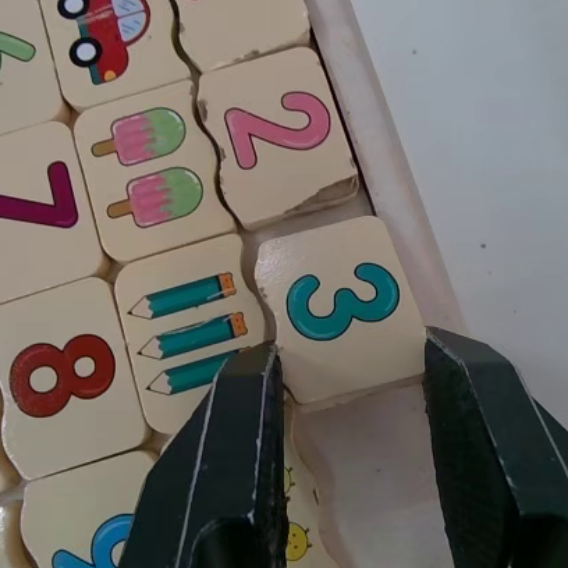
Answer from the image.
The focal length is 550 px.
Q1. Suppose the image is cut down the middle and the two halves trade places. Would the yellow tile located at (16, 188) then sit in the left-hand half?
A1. no

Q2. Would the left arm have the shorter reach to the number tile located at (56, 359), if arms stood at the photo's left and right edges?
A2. yes

